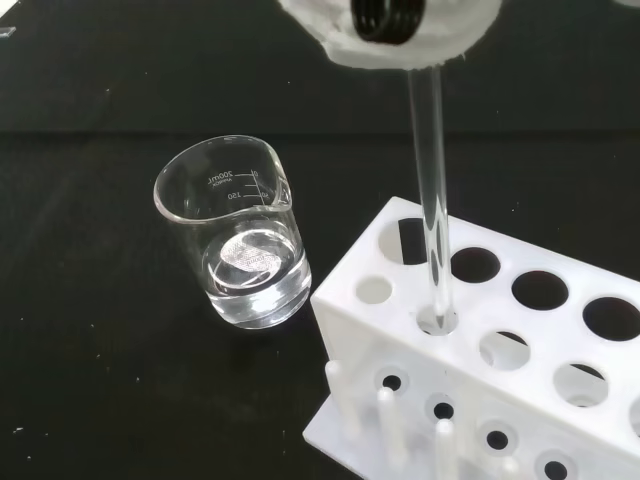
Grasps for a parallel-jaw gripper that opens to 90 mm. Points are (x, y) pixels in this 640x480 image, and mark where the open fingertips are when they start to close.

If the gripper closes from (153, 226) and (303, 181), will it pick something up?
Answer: Yes

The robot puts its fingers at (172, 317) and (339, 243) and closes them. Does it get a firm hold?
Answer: No

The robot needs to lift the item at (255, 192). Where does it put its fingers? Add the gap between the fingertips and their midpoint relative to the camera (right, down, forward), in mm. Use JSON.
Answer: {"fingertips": [[153, 245], [306, 186]], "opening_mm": 89, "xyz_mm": [-50, -14, 337]}

